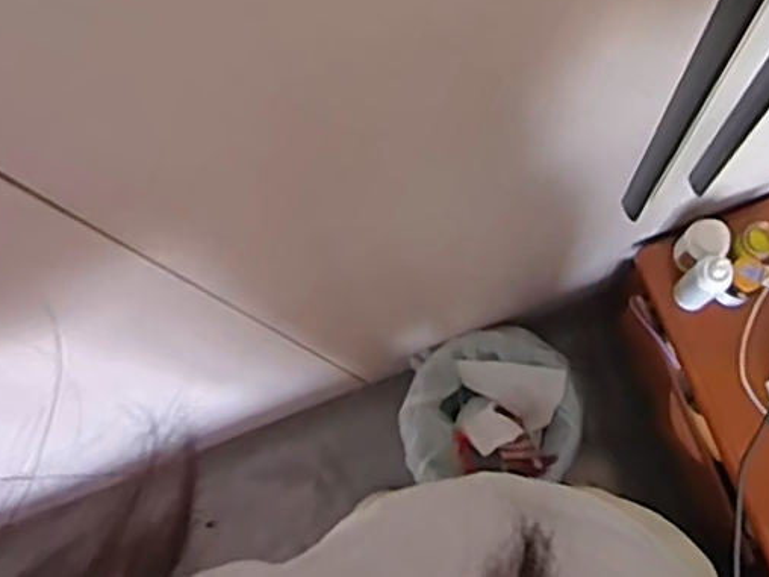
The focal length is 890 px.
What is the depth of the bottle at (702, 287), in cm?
105.2
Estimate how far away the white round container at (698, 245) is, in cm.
107.0
